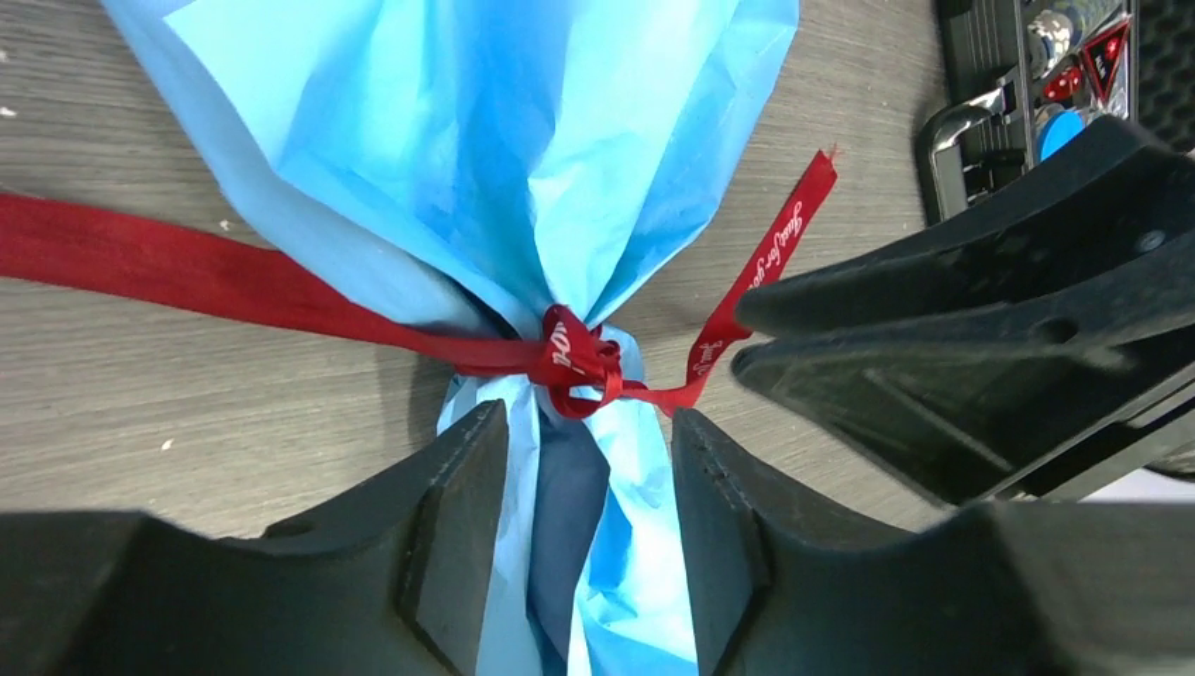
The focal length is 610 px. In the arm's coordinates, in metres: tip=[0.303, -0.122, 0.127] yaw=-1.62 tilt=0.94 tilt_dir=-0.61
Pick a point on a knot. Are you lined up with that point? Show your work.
Knot: at (578, 364)
Where the gripper would land if it went straight down: (458, 371)
Error right in the image ≈ 0.019 m
Error up in the image ≈ 0.007 m
Image right, in the arm's axes = (cos(yaw), sin(yaw)) = (cos(-1.62), sin(-1.62)) = (-0.049, -0.999)
Image up, in the arm's axes = (-sin(yaw), cos(yaw)) = (0.999, -0.049)
Move = error right × image right + error up × image up = 0.019 × (-0.049, -0.999) + 0.007 × (0.999, -0.049) = (0.006, -0.019) m
Goal = tip + move = (0.303, -0.122) + (0.006, -0.019) = (0.309, -0.141) m
Length of the move = √(0.006² + (-0.019)²) = 0.01992 m
Lined up (within 0.02 m)? 0.01992 < 0.02, so yes
